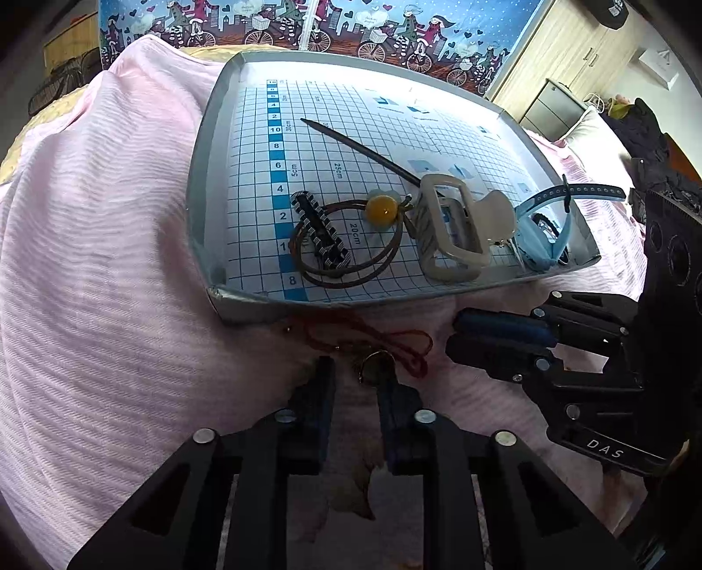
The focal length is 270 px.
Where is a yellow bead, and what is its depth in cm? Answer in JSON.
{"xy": [381, 208], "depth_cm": 13.0}
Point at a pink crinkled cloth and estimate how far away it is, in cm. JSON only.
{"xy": [166, 361], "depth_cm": 7.6}
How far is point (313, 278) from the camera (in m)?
0.129
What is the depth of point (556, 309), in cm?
12.5
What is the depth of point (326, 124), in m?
0.175
